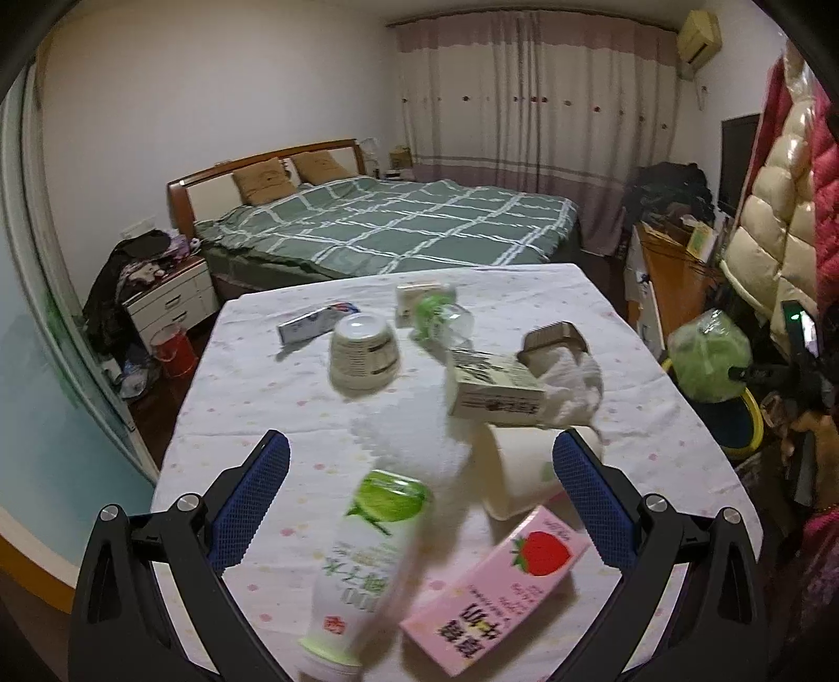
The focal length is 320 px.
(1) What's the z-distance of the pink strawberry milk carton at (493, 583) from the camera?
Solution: 14.6 centimeters
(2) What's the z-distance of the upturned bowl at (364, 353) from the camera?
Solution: 33.1 centimeters
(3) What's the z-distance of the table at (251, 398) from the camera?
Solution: 33.2 centimeters
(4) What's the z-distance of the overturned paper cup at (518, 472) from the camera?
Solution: 19.1 centimeters
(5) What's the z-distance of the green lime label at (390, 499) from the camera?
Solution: 18.3 centimeters
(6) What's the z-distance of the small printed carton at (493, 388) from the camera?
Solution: 22.7 centimeters
